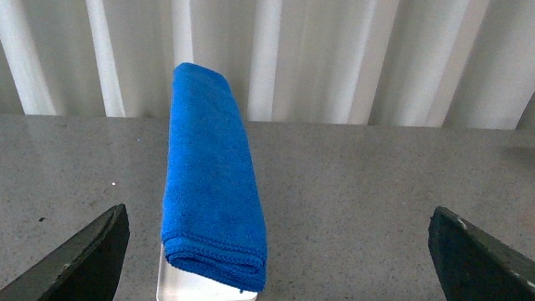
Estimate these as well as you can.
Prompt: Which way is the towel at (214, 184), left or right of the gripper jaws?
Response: Should be left.

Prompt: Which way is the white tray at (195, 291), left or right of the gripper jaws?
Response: Should be left.

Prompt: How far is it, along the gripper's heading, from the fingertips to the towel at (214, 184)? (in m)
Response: That'd be 0.196 meters.

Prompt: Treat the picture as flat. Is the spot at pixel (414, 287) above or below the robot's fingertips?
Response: The spot at pixel (414, 287) appears below the robot's fingertips in the picture.

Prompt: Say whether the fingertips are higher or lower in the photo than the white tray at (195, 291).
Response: In the photo, the fingertips appear higher than the white tray at (195, 291).

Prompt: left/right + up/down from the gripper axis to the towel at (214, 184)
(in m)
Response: It's 0.033 meters to the left and 0.132 meters down in the gripper's frame.

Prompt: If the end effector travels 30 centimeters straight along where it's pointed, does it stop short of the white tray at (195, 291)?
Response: no

